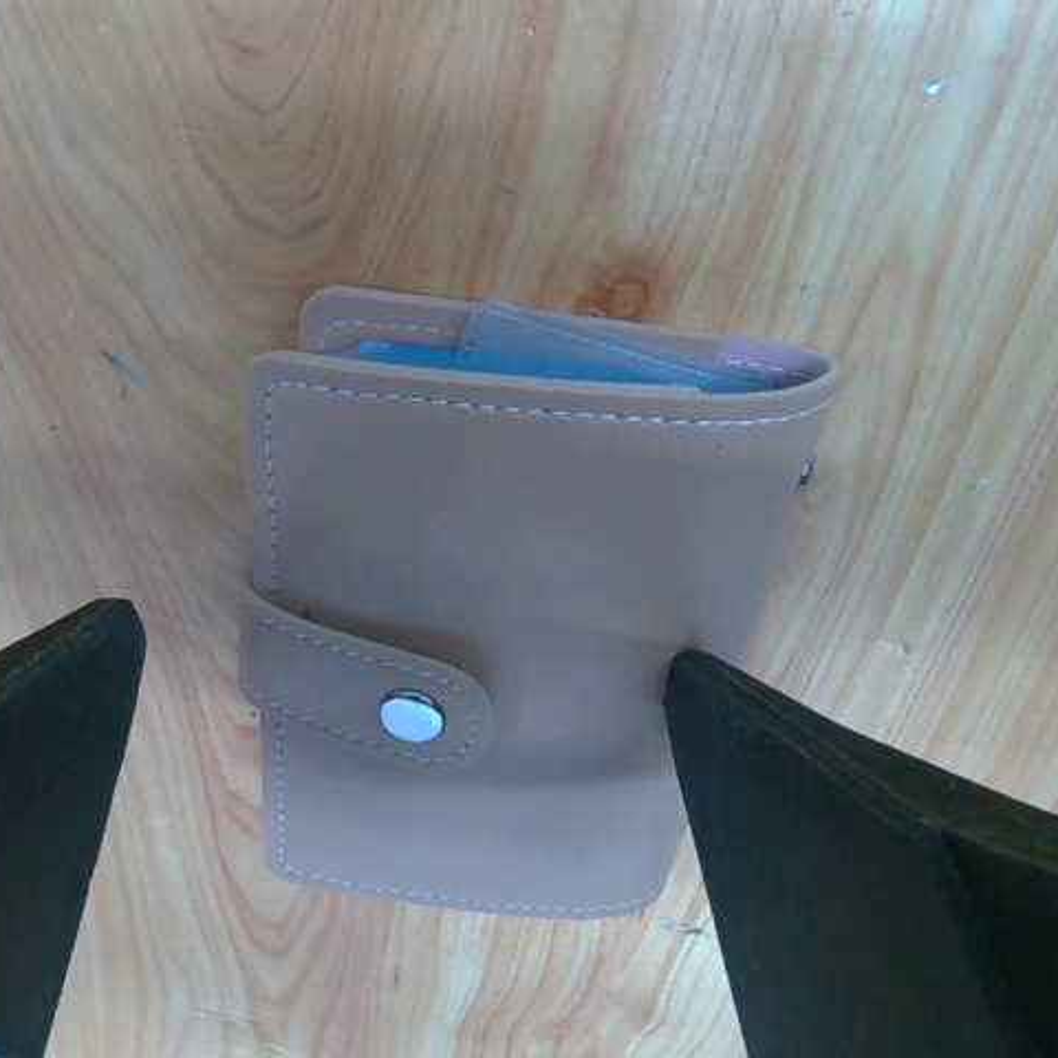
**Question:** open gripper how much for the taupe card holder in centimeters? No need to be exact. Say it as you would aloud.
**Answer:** Seven centimetres

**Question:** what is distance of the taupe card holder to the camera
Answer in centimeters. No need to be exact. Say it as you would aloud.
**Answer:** Thirteen centimetres

